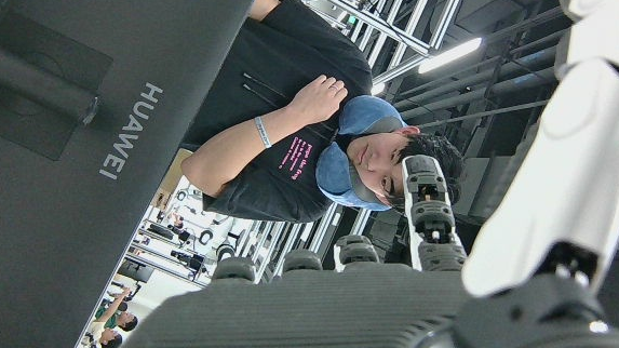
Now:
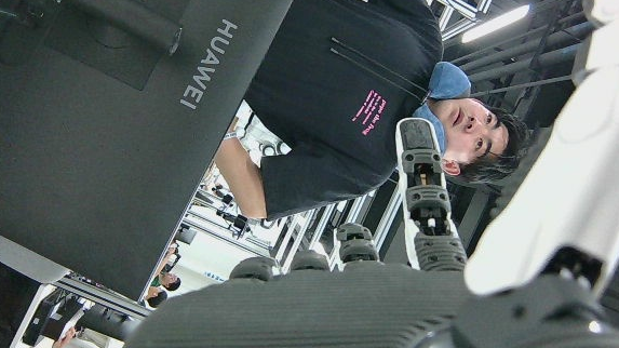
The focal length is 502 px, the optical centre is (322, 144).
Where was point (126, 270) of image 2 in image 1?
out of view
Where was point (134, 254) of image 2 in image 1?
[47, 341]
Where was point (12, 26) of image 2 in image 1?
out of view
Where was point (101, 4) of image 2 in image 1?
[5, 75]
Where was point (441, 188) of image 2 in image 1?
moved
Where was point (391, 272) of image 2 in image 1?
on the gripper
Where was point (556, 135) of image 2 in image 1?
on the gripper
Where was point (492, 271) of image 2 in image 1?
on the gripper
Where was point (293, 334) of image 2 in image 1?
on the gripper
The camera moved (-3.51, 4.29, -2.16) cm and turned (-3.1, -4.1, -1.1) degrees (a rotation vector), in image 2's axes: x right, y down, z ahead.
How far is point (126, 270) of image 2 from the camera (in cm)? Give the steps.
In image 1: out of view, so can't triangulate
Depth ~ 53.7 cm
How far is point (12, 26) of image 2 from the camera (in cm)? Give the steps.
In image 1: out of view, so can't triangulate
Depth ~ 54.7 cm
